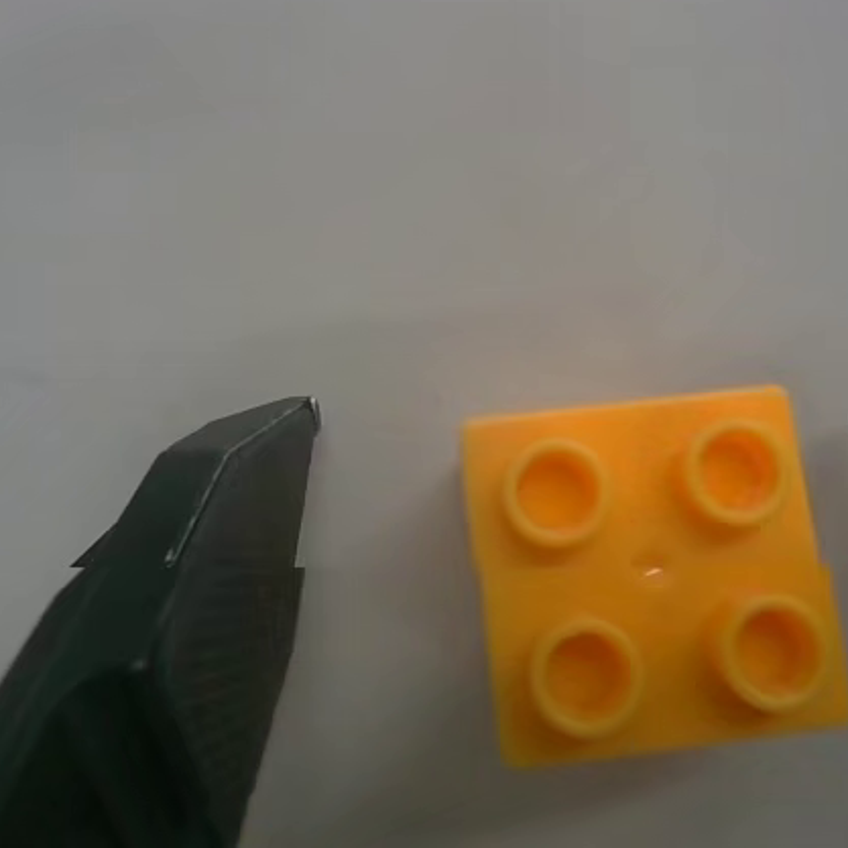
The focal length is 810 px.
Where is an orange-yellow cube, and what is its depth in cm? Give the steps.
Position in the image: (659, 598)
Edges: (631, 404), (678, 746)
Size in pixels = √((678 - 631)² + (746 - 404)²) = 345 px
Physical size ≈ 3.4 cm
Distance = focal length · physical size / size in pixels = 810 · 3.4 / 345 = 8.0 cm
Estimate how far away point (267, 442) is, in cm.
8.2
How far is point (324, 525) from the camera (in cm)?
10.2
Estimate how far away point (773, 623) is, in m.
0.082
